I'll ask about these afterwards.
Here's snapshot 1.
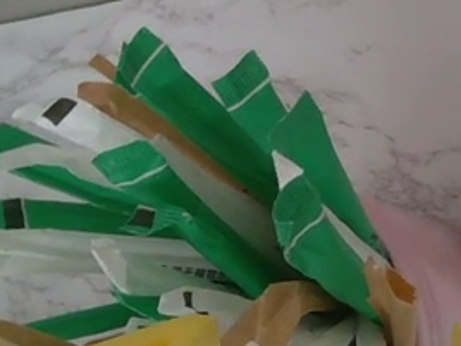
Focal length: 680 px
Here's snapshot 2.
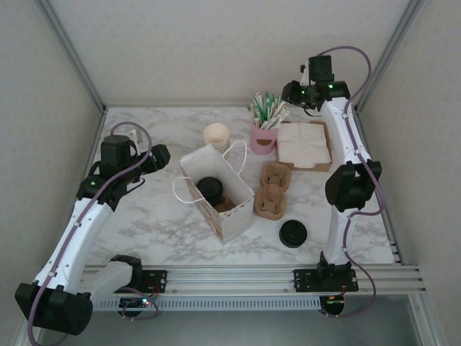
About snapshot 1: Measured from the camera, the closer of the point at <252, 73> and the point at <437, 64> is the point at <252, 73>.
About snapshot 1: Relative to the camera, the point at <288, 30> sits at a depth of 16 in.
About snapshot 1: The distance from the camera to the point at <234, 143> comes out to 7 in.
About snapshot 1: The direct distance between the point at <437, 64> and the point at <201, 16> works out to 6 in.
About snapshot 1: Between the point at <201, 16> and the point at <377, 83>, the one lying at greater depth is the point at <201, 16>.
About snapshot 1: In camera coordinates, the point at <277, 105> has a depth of 7 in.
